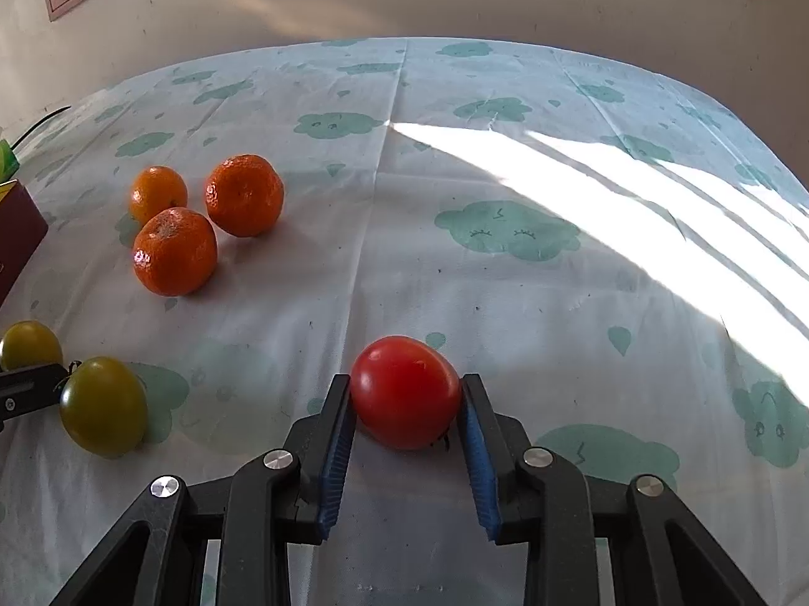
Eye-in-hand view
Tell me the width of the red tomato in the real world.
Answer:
1.3 inches
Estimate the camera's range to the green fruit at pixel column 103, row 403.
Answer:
3.7 inches
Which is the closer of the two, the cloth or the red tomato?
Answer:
The red tomato
